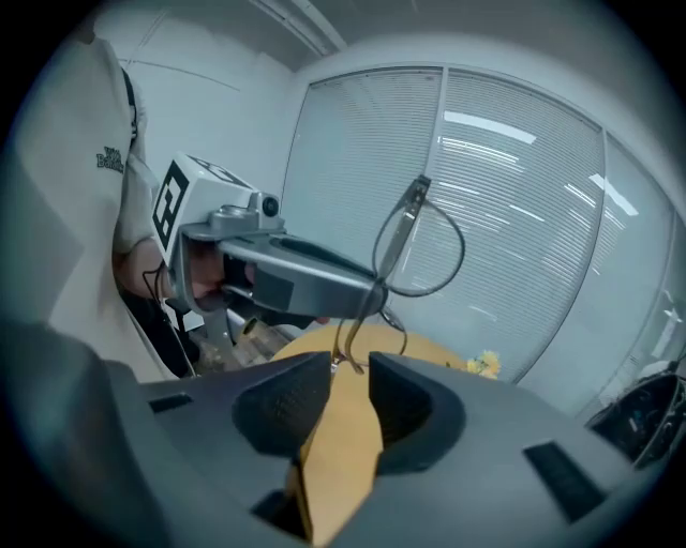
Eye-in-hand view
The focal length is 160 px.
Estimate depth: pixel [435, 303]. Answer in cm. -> The photo places pixel [435, 303] at a depth of 85.9 centimetres.
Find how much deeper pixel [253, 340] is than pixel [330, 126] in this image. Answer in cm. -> Taking pixel [330, 126] as the reference, pixel [253, 340] is farther away by 52.4 centimetres.
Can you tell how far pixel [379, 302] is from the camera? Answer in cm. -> From the viewpoint of this photo, pixel [379, 302] is 9.6 centimetres away.
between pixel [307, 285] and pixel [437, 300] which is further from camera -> Of pixel [307, 285] and pixel [437, 300], the camera is farther from pixel [437, 300].
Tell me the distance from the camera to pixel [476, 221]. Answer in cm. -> Looking through the camera, pixel [476, 221] is about 66.8 centimetres away.
